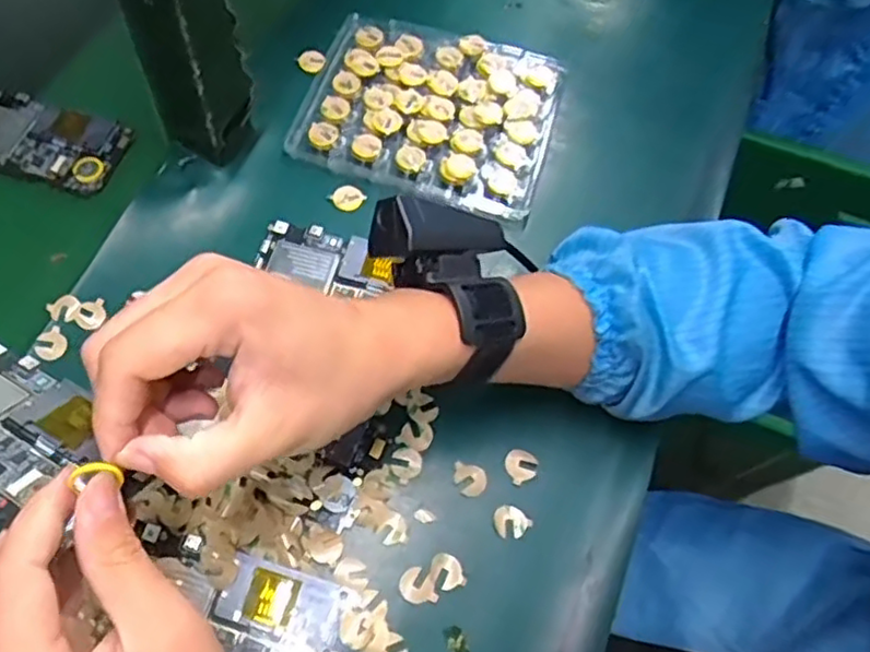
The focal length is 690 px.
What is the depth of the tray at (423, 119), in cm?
49.7
